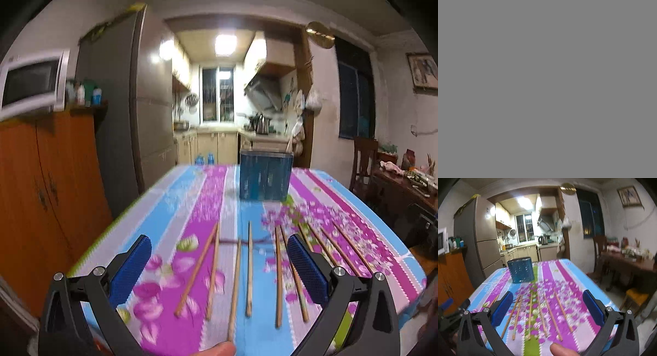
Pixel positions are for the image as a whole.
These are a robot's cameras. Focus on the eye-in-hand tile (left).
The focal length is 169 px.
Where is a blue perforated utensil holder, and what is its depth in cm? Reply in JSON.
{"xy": [265, 176], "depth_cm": 45.0}
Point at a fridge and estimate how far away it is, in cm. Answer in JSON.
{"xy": [123, 109], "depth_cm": 77.3}
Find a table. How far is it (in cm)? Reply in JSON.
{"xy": [191, 197], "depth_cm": 51.4}
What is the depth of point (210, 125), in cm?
345.4
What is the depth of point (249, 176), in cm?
45.8
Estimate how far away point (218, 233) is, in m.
0.35
